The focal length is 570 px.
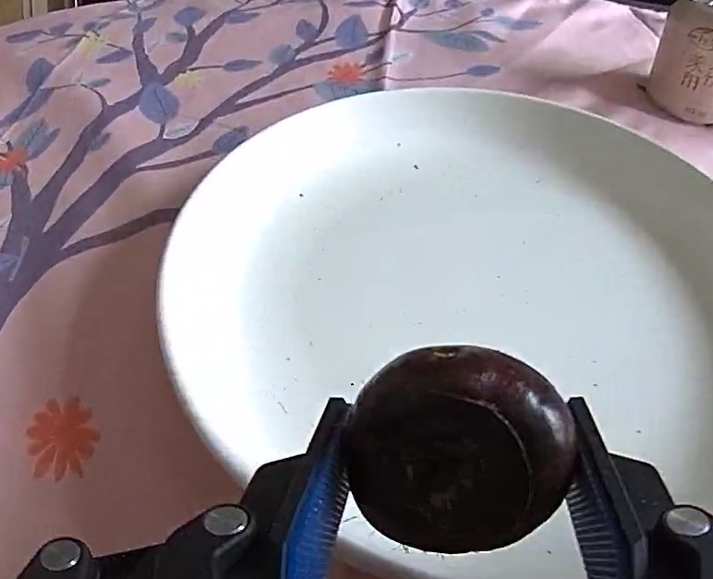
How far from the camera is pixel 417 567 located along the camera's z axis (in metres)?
0.124

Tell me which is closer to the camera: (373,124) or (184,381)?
(184,381)

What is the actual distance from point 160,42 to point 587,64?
33.7 cm

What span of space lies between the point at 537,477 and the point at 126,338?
17.4cm

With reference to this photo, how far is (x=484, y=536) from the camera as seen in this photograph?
0.320ft

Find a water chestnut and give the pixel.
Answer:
[458,462]

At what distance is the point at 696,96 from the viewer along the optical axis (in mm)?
330

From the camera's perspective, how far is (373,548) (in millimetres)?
128

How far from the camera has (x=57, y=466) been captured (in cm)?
17.8

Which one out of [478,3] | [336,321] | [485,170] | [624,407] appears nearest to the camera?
[624,407]

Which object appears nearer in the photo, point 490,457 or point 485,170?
point 490,457

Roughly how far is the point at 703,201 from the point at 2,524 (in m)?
0.334

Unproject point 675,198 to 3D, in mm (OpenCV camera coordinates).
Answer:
(159, -46, 251)

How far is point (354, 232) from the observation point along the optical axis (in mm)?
251

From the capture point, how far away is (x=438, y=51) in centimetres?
38.8

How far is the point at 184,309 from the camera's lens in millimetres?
184

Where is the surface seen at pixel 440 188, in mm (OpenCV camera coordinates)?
(40, -49, 273)

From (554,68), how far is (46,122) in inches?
14.30
